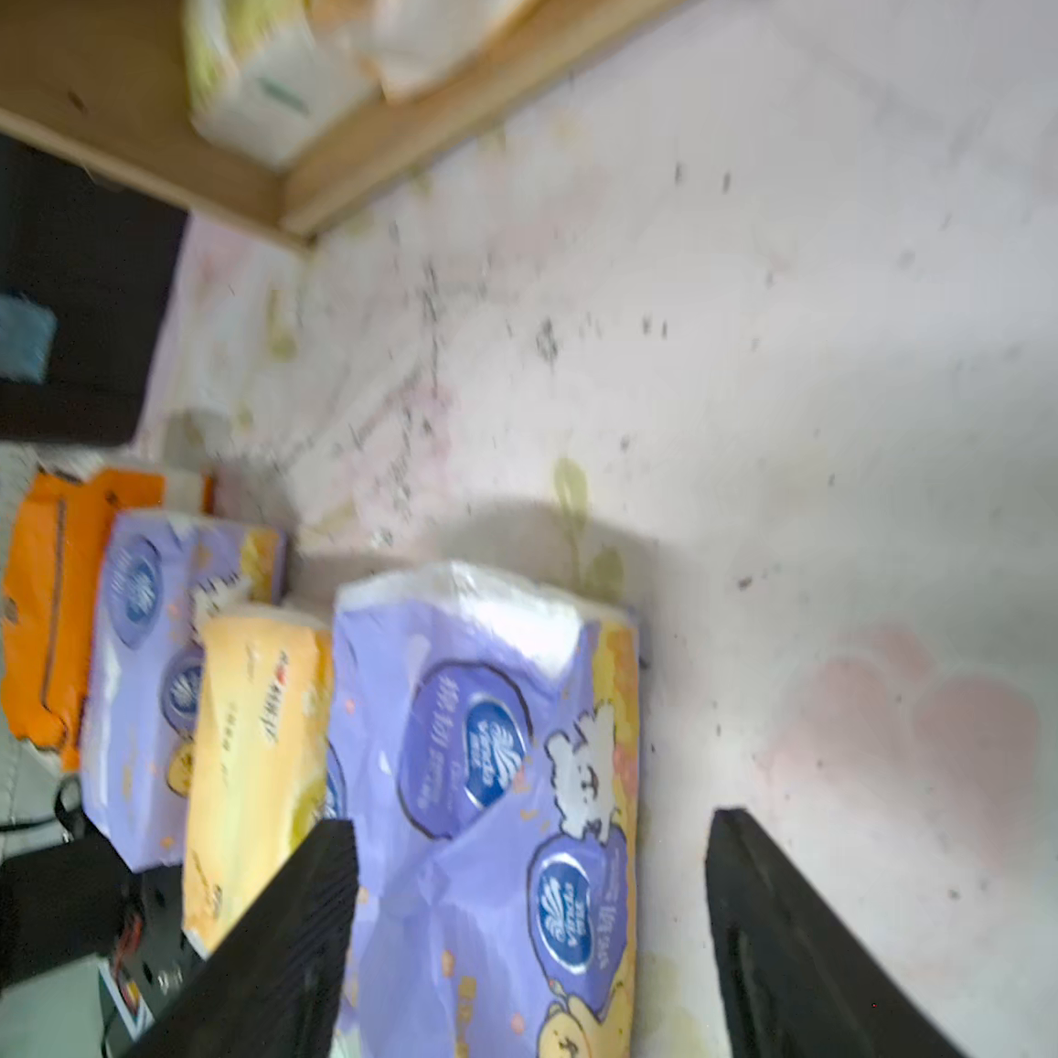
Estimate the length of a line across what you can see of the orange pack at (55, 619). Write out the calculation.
True span ~ 15.0 cm
Edges: (11, 728), (117, 469)
Span in the image = sqrt((117 - 11)**2 + (728 - 469)**2) = 280 px
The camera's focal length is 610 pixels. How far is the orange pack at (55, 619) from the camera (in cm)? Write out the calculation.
Distance = focal length * true span / span in the image = 610 * 15.0 / 280 = 32.7 cm
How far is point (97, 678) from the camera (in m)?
0.303
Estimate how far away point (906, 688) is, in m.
0.138
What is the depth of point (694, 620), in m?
0.171
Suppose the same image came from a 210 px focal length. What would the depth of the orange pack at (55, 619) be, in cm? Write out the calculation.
Distance = focal length * true span / span in the image = 210 * 15.0 / 280 = 11.2 cm
